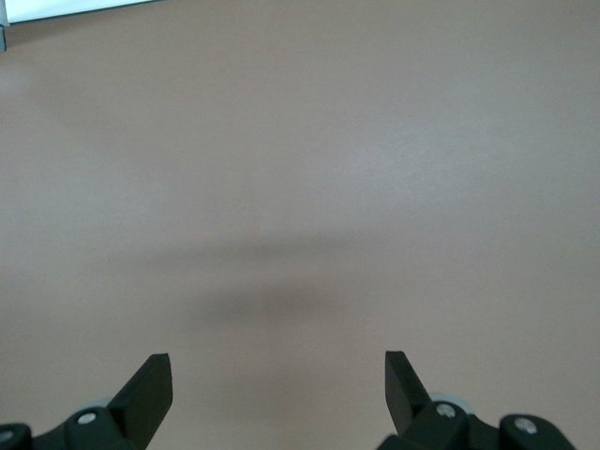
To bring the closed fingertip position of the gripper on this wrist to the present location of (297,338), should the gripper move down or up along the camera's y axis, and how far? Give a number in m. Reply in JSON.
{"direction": "down", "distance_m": 0.115}

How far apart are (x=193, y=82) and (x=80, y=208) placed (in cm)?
28.3

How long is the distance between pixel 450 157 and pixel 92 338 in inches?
25.48

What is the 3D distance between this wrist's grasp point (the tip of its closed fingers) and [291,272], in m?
0.39

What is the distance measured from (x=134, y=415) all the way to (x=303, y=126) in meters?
0.47

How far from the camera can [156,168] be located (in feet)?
1.89

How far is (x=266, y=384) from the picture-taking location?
57.7 centimetres

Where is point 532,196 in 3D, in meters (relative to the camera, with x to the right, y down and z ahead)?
(0.319, -0.042, 0.498)

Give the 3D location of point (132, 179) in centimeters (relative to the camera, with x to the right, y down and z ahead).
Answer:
(-27.4, -7.6, 58.4)

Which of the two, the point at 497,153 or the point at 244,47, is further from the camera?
the point at 244,47

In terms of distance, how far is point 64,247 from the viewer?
2.006ft

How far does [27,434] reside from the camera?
0.10 metres

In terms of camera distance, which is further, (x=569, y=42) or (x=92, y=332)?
(x=92, y=332)

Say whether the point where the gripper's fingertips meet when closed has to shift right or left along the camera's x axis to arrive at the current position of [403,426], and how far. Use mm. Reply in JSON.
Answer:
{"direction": "right", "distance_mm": 45}

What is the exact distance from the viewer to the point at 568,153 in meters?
0.49

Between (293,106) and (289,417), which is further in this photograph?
(289,417)

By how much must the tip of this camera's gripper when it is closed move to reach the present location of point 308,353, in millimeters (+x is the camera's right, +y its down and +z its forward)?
(21, 138, 399)

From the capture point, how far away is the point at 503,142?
0.50 metres

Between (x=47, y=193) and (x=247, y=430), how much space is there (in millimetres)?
520

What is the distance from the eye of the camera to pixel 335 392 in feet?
1.84

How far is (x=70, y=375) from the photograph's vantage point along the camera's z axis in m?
0.63

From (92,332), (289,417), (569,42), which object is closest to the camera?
(569,42)

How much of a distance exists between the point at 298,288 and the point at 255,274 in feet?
0.23

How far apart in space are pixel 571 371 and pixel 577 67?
1.373ft

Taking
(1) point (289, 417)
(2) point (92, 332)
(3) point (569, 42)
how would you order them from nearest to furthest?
(3) point (569, 42)
(1) point (289, 417)
(2) point (92, 332)

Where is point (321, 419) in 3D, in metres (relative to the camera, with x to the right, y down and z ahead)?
(0.029, 0.304, 0.569)

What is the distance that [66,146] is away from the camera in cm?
59.7
